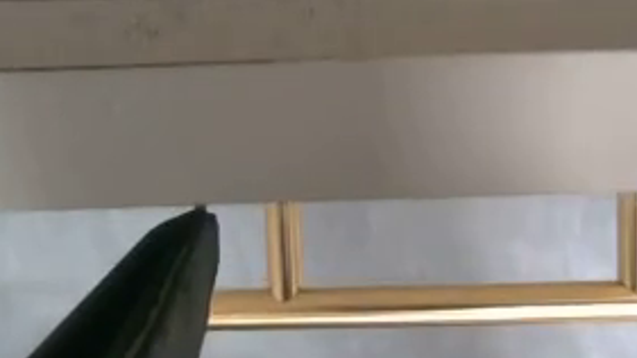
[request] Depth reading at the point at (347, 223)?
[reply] 666 mm.
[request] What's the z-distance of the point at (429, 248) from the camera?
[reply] 647 mm.
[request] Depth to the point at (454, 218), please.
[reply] 638 mm.
